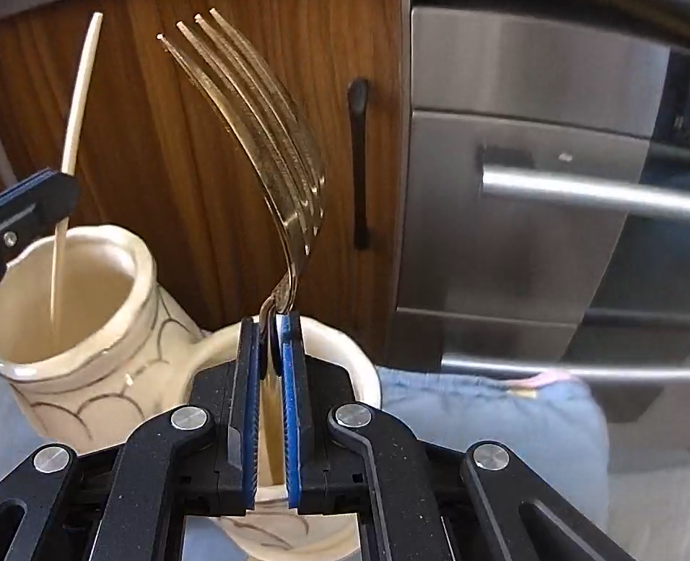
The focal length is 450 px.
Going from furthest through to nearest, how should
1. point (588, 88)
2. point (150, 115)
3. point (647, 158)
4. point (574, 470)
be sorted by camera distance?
point (150, 115)
point (647, 158)
point (588, 88)
point (574, 470)

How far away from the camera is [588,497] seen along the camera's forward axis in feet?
0.735

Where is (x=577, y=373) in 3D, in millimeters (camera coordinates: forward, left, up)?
(419, -247, -103)

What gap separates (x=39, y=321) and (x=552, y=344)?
46.9cm

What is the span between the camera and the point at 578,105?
276 mm

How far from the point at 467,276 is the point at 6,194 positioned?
37.1 centimetres

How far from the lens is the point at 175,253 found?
0.462 meters

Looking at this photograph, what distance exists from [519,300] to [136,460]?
1.346 feet

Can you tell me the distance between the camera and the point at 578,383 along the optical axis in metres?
0.298

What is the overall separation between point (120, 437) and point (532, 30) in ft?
1.073

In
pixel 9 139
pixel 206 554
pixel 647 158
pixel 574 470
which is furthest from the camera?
pixel 9 139

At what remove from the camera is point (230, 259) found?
45.3cm

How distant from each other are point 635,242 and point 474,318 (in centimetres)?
18.1

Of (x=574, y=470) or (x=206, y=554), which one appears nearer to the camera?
(x=206, y=554)

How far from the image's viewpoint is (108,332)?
0.437 feet

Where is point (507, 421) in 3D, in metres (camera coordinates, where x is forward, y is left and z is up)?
(0.266, -0.107, -0.092)

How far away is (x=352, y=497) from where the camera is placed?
0.071 m

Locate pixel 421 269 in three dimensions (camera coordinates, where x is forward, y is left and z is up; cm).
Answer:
(41.3, -7.2, 0.9)

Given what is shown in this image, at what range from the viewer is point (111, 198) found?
42.3 centimetres

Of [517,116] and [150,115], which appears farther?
[150,115]

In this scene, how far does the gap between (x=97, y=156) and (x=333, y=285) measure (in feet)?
0.904

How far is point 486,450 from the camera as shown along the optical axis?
0.241 feet

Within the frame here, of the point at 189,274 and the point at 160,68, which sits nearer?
the point at 160,68
